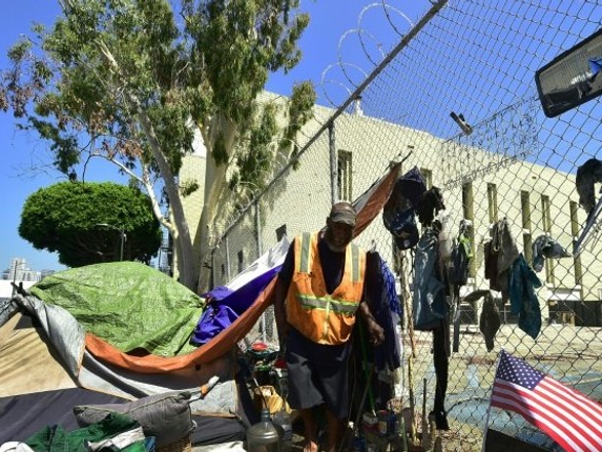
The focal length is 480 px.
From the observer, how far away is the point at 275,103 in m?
16.8

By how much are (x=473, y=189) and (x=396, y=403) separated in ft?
7.17

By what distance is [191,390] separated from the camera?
13.5ft

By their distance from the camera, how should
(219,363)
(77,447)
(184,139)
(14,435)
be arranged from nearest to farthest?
(77,447) → (14,435) → (219,363) → (184,139)

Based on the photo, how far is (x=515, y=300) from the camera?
2354 mm

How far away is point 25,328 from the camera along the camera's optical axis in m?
4.43

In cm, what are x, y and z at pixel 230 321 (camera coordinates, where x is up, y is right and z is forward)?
(-105, -77, 538)

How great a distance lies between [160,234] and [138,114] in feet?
57.0

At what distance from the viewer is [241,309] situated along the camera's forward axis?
546 cm

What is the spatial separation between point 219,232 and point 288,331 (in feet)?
42.8

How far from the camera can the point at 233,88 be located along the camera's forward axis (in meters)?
14.7

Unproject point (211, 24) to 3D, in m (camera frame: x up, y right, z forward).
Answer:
(5.97, -2.64, 14.52)

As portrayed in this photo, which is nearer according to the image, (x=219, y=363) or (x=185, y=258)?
(x=219, y=363)

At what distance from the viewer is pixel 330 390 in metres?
3.11

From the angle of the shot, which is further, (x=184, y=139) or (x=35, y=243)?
(x=35, y=243)

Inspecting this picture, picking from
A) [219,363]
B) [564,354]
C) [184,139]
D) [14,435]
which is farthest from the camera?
[184,139]

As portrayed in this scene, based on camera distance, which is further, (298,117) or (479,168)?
(298,117)

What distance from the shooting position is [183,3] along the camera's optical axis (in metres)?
15.4

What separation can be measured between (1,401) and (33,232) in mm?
28429

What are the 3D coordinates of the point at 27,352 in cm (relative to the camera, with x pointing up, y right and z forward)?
(-108, -232, 424)

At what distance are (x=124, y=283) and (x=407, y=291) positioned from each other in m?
3.80

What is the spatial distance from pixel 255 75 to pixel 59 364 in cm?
1231

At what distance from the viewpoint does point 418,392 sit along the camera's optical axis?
5.02m
